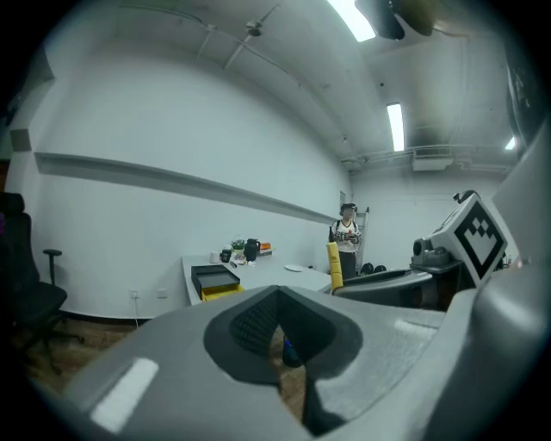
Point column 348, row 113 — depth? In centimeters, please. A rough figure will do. Roughly 176 cm from the viewpoint.
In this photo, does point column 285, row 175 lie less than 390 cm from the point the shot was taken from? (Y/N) Y.
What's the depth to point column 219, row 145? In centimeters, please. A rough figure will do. Roughly 116 cm from the viewpoint.
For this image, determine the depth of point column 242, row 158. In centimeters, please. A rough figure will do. About 134 cm.
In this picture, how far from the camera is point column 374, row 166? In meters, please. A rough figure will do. That's 3.01 m.
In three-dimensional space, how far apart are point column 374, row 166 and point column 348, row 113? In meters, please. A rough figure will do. About 1.98 m.
